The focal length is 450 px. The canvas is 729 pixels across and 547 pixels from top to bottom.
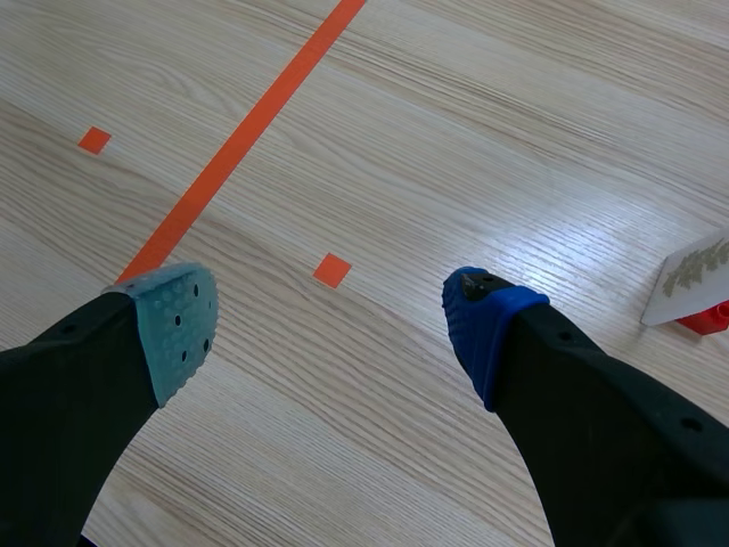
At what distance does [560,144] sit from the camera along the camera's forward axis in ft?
1.118

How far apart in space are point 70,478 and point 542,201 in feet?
1.039

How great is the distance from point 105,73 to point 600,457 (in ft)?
1.449

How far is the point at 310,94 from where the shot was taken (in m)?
0.360

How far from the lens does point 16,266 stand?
12.29 inches

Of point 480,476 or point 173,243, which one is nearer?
point 480,476

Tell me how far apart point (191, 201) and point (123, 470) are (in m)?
0.184

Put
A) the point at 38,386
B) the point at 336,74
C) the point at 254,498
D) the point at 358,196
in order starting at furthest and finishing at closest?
the point at 336,74, the point at 358,196, the point at 254,498, the point at 38,386

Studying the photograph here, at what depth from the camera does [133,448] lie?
0.893 ft

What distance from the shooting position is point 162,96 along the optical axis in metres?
0.361

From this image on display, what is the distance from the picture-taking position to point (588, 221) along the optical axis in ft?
1.046

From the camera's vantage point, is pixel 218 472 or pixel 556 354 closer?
pixel 556 354

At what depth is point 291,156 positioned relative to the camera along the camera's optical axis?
0.341 metres

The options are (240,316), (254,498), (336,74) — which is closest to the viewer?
(254,498)

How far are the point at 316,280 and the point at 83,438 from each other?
0.226 metres

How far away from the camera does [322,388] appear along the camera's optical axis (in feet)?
0.931

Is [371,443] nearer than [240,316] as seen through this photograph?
Yes

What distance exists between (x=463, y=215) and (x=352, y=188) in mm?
83

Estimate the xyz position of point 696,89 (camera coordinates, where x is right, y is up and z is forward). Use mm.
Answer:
(263, 147, 355)

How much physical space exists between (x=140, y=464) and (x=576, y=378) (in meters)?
0.277

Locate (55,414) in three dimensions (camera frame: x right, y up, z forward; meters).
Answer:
(-0.054, -0.025, 0.075)

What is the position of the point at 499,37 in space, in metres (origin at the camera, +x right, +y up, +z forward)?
(0.109, 0.200, 0.377)

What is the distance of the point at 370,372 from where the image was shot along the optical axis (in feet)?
0.941
